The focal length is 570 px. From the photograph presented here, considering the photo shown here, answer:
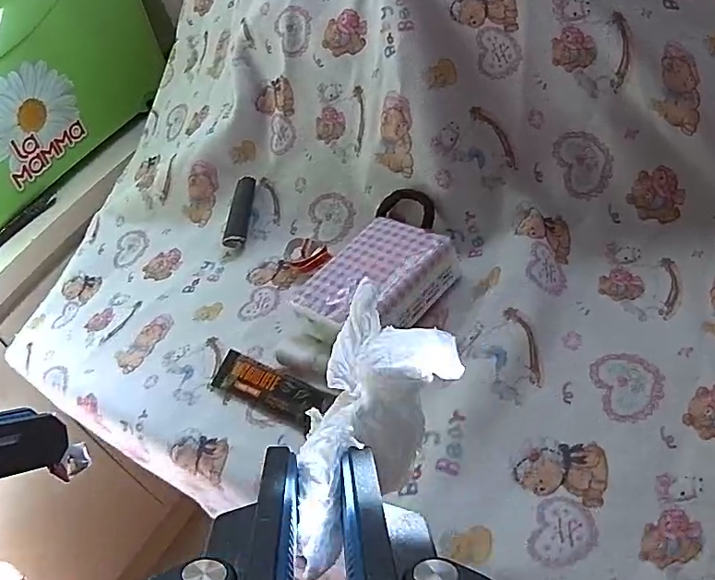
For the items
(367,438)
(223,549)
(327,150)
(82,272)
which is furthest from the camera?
(82,272)

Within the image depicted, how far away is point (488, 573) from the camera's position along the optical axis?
178 mm

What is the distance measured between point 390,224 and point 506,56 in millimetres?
112

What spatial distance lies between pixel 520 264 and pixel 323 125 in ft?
0.537

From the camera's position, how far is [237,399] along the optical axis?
276 mm

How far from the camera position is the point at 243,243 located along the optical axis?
0.377m

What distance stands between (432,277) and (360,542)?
7.92 inches

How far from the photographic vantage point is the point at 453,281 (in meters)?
0.296

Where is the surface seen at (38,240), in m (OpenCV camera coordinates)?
(-0.298, -0.050, 0.471)

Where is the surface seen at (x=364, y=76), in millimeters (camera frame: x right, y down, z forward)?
(6, -129, 326)

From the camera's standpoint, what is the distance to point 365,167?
1.107 ft

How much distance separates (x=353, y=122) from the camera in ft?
1.119

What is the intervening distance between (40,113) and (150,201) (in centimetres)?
20.8

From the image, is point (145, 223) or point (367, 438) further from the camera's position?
point (145, 223)

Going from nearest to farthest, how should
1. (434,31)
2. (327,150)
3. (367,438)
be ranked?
1. (367,438)
2. (434,31)
3. (327,150)

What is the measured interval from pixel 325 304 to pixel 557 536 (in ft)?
0.484

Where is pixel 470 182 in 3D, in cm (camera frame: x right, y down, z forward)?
(6.2, -5.9, 30.3)

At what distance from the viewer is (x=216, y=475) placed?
0.809 feet

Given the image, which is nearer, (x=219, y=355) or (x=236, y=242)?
(x=219, y=355)

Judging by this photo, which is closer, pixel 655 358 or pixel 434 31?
pixel 655 358

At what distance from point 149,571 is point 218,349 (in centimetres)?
52.5

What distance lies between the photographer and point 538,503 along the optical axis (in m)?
0.193

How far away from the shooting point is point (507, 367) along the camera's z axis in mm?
235
